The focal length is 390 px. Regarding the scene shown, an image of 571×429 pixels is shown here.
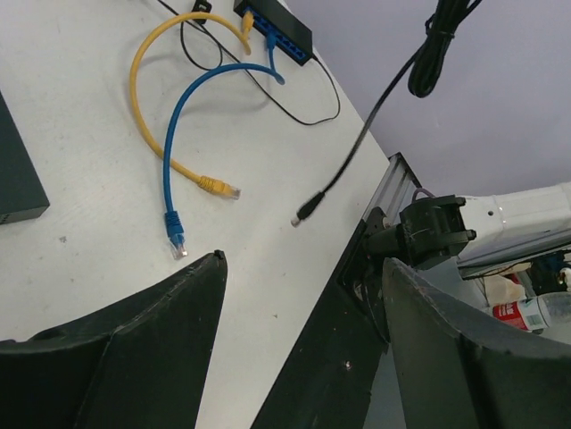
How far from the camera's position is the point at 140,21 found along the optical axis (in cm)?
43.0

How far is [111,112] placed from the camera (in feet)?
1.196

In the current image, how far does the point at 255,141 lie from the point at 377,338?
30.9 cm

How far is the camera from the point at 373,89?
0.744m

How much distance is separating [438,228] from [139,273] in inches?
13.46

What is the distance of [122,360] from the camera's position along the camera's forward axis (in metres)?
0.076

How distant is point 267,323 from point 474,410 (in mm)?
352

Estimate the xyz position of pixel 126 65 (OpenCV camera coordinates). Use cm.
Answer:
(-15.6, -14.7, 39.4)

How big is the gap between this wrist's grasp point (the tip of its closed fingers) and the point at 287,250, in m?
0.312

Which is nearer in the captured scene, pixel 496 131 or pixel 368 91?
pixel 496 131

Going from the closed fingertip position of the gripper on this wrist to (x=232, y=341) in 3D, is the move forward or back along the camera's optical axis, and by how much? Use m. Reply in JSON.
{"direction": "forward", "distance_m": 0.214}

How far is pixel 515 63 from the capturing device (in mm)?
616

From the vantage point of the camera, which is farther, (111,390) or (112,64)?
(112,64)

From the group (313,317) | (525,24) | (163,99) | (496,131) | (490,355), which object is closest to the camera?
(490,355)

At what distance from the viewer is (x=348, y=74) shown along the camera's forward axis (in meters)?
0.749

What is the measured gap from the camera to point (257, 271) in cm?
41.6

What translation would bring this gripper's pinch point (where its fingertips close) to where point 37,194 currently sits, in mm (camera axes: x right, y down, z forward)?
(-173, -32, 124)

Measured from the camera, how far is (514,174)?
708mm

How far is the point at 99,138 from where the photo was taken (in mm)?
346

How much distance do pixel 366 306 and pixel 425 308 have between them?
0.446 metres

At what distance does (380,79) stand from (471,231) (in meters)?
0.389

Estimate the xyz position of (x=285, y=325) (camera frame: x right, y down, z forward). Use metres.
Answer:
(0.000, 0.119, 0.414)

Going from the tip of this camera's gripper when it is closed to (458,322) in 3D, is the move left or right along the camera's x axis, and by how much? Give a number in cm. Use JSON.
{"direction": "right", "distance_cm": 3.0}

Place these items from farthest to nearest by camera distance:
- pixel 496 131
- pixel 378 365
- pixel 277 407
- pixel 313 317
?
pixel 496 131 > pixel 378 365 > pixel 313 317 > pixel 277 407

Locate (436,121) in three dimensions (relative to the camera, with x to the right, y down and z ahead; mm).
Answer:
(293, -178, 726)

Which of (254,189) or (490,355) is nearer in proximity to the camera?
(490,355)

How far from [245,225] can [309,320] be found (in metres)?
0.131
